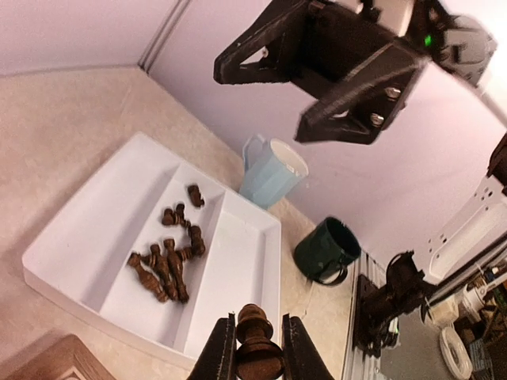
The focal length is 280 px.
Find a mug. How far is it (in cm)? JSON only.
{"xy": [279, 168], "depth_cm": 43.4}
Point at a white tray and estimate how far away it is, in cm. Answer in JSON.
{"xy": [74, 261], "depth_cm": 23.2}
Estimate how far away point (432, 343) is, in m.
0.559
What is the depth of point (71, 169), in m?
0.303
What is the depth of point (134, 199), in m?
0.338
